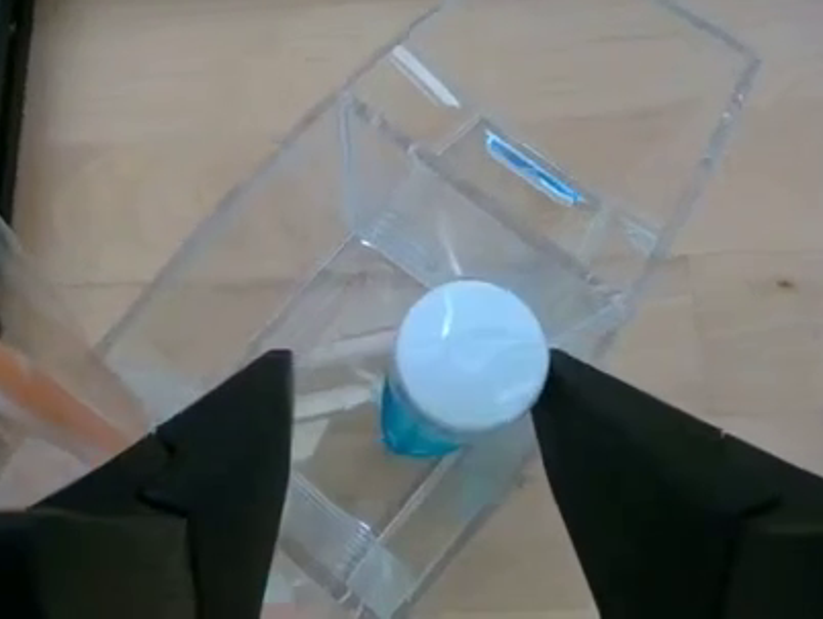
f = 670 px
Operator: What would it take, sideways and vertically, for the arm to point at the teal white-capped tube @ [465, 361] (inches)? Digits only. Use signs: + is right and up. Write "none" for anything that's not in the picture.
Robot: [+0.2, +0.4]
